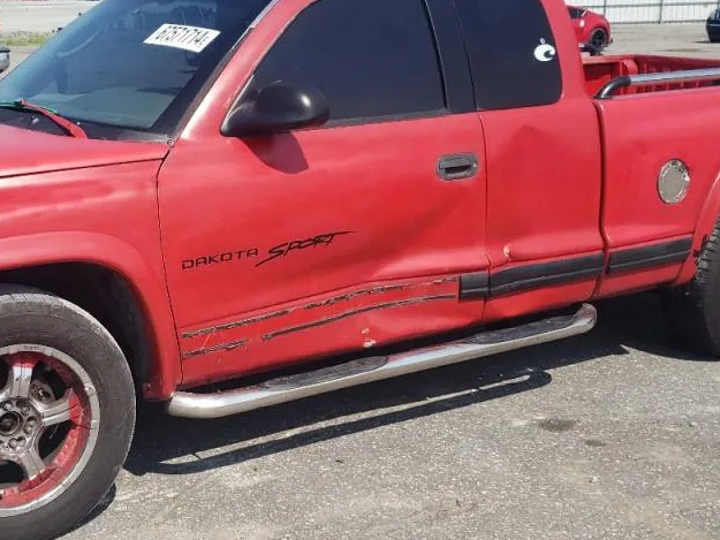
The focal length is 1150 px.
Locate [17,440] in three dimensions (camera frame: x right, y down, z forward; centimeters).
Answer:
(-107, 53, 350)

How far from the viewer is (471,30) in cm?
450

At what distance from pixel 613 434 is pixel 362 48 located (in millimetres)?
1795

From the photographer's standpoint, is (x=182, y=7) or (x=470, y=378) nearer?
(x=182, y=7)

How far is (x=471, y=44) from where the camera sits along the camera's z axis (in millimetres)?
4482

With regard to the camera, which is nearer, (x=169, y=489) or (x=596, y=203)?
(x=169, y=489)

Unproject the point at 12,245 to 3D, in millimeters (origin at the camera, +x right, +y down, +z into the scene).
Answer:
(-1034, -72, 3339)

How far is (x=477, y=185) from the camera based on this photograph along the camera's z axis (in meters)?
4.37

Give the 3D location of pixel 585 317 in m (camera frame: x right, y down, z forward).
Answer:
(0.90, 0.19, 4.80)

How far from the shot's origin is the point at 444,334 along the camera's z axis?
4.89 m

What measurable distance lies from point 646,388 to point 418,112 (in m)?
1.75

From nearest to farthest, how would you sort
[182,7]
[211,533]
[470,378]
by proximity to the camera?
[211,533] → [182,7] → [470,378]

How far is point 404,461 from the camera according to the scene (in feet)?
14.1

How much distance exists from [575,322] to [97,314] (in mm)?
1972

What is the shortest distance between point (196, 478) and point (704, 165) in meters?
2.55

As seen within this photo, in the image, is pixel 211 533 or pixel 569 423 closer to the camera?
pixel 211 533

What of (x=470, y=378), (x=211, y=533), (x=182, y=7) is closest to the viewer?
(x=211, y=533)

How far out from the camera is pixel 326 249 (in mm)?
3997

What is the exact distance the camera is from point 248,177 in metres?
3.79

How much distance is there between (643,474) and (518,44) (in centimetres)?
170

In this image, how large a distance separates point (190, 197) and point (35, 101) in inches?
40.8

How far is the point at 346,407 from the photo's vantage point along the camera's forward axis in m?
4.81

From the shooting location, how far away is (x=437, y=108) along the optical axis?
14.2 feet
